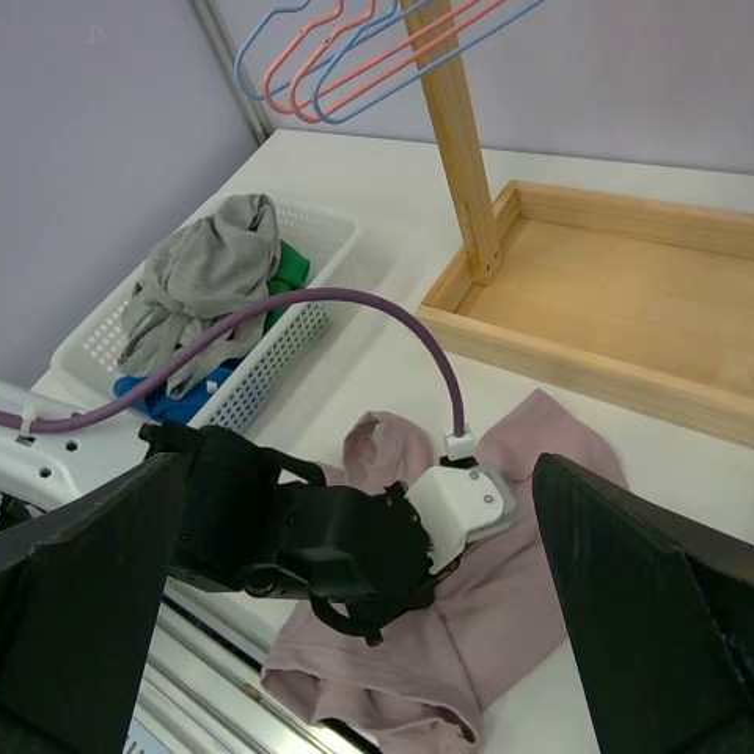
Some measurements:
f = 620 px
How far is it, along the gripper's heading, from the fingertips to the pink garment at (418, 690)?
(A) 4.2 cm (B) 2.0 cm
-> (A)
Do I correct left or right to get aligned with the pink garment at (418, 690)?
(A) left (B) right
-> (B)
